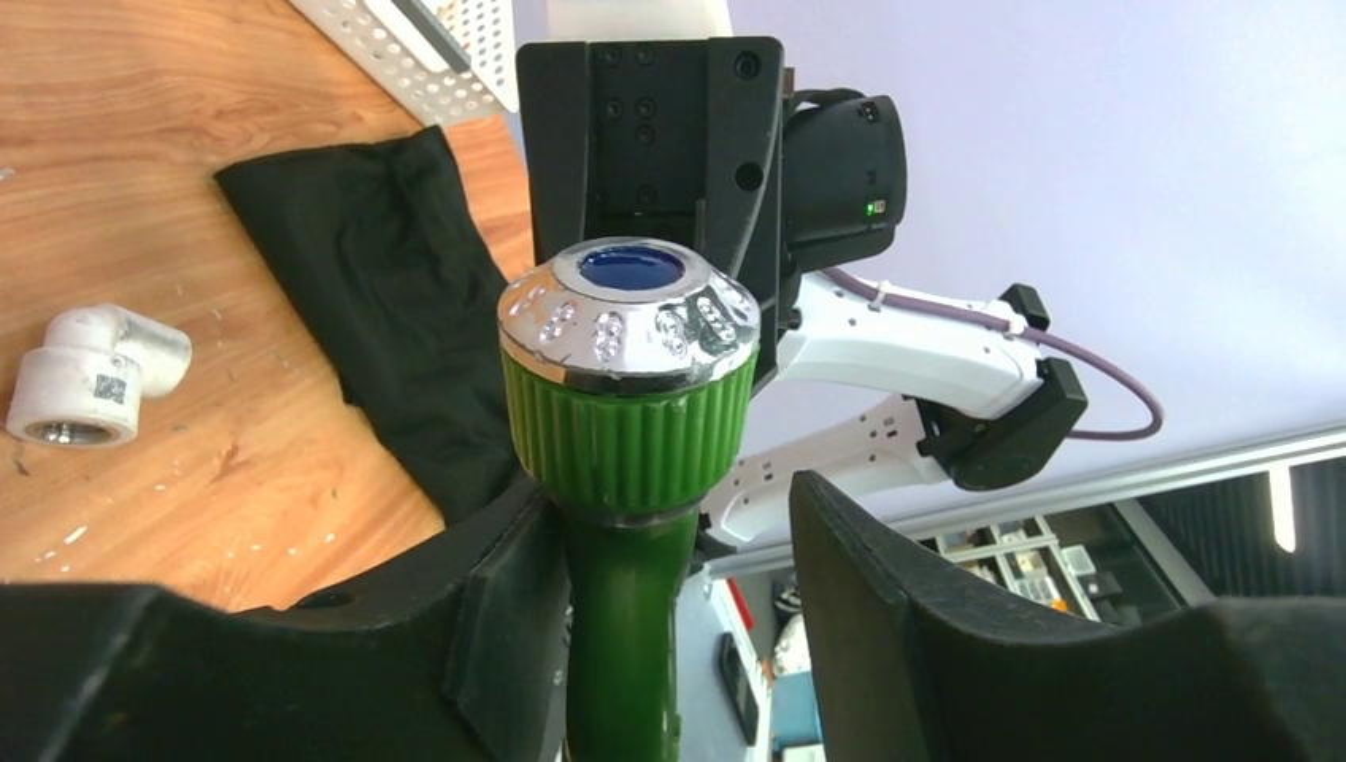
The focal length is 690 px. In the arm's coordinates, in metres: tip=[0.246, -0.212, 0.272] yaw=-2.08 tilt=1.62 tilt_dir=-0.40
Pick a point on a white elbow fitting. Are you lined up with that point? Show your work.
White elbow fitting: pixel (110, 357)
Going straight down, the gripper lands: left of the image
Gap right in the image ~ -0.044 m (measured in the arm's xy plane; from this camera angle, the point appears right of the landing spot)
Gap up in the image ~ 0.101 m
Image right, in the arm's axes = (cos(yaw), sin(yaw)) = (cos(-2.08), sin(-2.08)) = (-0.487, -0.873)
Image up, in the arm's axes = (-sin(yaw), cos(yaw)) = (0.873, -0.487)
Move = gap right * image right + gap up * image up = -0.044 * (-0.487, -0.873) + 0.101 * (0.873, -0.487) = (0.110, -0.011) m
New position = tip + move = (0.246, -0.212) + (0.110, -0.011) = (0.356, -0.223) m
Length of the move = sqrt(0.110**2 + (-0.011)**2) = 0.111 m
Lined up (within 0.02 m)? 0.111 >= 0.02, so no
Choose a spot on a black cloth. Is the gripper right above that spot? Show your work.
Black cloth: pixel (353, 213)
Going straight down, the gripper lands: left of the image
Gap right in the image ~ 0.005 m
Gap up in the image ~ 0.317 m
Image right, in the arm's axes = (cos(yaw), sin(yaw)) = (cos(-2.08), sin(-2.08)) = (-0.487, -0.873)
Image up, in the arm's axes = (-sin(yaw), cos(yaw)) = (0.873, -0.487)
Move = gap right * image right + gap up * image up = 0.005 * (-0.487, -0.873) + 0.317 * (0.873, -0.487) = (0.274, -0.159) m
New position = tip + move = (0.246, -0.212) + (0.274, -0.159) = (0.520, -0.371) m
Length of the move = sqrt(0.274**2 + (-0.159)**2) = 0.317 m
Lined up (within 0.02 m)? 0.317 >= 0.02, so no
